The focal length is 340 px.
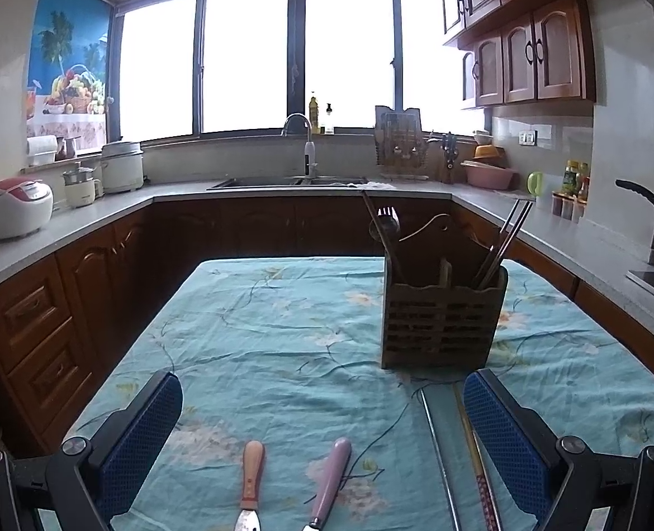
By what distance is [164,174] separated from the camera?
2.033 metres

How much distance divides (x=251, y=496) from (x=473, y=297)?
30.5 cm

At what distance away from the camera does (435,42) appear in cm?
173.4

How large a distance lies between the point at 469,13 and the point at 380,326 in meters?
1.892

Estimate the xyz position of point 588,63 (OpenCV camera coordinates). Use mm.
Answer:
(903, -709, 837)

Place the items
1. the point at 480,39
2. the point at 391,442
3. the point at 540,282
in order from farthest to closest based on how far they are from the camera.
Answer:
the point at 480,39
the point at 540,282
the point at 391,442

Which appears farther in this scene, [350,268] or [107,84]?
[107,84]

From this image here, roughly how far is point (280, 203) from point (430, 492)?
4.260ft

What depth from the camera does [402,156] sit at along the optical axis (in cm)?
183.8

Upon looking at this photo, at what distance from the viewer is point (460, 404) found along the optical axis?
0.361 meters

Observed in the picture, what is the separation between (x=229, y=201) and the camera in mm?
1456

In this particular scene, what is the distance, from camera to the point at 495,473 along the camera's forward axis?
0.258 m

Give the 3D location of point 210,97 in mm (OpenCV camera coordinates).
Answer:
(-703, -1030, 1942)

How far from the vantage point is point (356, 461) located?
300 mm

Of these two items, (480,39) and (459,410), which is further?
(480,39)

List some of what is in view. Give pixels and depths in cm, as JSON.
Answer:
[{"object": "fork", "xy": [249, 503], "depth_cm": 24.9}, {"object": "wooden utensil holder", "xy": [441, 322], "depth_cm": 39.9}, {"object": "butter knife", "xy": [315, 515], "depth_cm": 23.9}, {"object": "floral bench", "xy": [262, 339], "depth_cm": 50.0}]

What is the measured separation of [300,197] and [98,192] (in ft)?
3.444

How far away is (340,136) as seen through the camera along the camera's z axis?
1.854 meters
